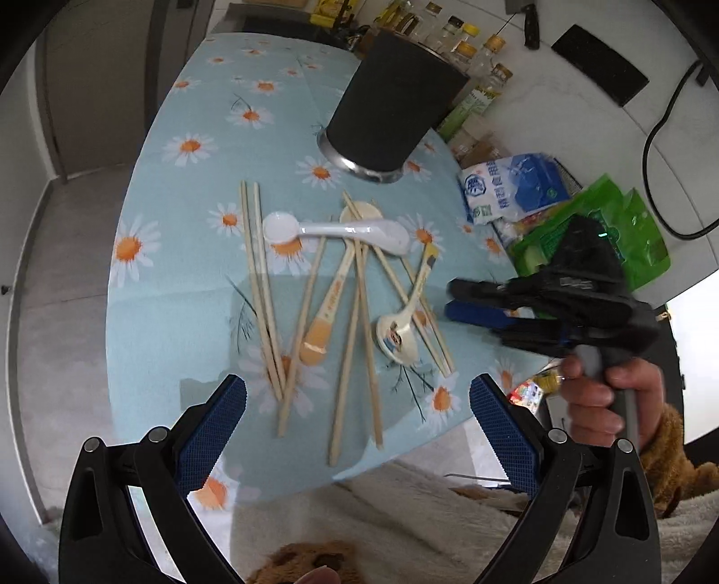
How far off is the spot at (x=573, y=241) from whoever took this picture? 179 mm
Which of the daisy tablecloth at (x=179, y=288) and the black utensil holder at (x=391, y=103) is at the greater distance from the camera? The black utensil holder
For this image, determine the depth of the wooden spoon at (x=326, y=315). 200 mm
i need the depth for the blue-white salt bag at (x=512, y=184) 347 mm
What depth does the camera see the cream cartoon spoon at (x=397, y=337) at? 225 mm
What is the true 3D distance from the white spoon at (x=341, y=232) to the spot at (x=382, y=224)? 36 mm
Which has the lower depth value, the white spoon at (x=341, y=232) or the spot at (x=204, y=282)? The spot at (x=204, y=282)
